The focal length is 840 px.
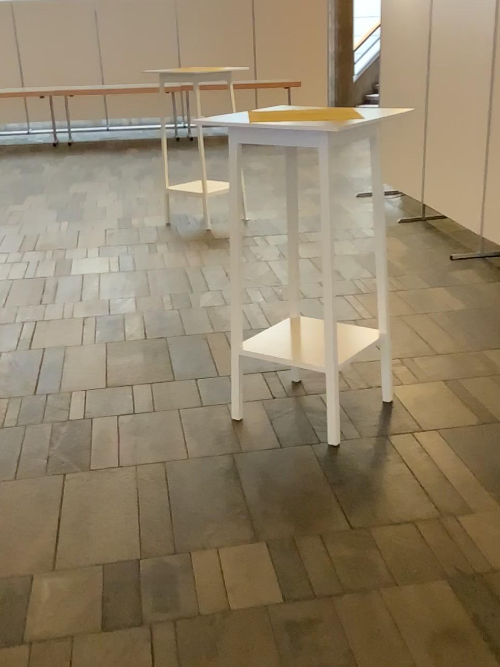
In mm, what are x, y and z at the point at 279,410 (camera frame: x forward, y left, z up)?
(3465, -121, -319)

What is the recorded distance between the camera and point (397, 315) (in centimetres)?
459

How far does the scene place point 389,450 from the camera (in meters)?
3.10

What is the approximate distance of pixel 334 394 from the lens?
123 inches

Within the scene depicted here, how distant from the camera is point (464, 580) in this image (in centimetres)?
234

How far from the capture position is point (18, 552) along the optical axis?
102 inches

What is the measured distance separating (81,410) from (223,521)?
1.09 m

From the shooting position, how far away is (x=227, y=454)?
10.3ft

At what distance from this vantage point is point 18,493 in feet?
9.62

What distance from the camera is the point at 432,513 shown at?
2.68 meters

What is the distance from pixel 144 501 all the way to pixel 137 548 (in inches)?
11.1

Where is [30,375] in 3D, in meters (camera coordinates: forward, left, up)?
(3.96, 1.02, -0.20)

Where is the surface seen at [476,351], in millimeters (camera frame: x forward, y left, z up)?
(4009, -1093, -86)

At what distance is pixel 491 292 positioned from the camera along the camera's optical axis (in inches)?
192
